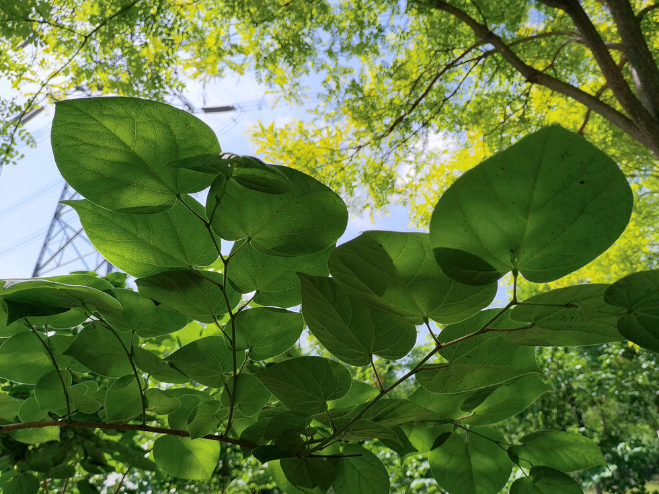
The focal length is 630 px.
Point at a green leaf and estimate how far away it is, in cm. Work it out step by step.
Pixel: (531, 210)
Opposite edges: (434, 247), (624, 177)
Size in the image = √((624 − 434)² + (247 − 177)²) = 202 px
Physical size ≈ 9.5 cm
Depth = focal length × physical size ÷ size in the image = 630 × 9.5 ÷ 202 = 29.6 cm
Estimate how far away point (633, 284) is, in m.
0.310
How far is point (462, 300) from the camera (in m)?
0.340
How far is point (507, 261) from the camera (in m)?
0.314
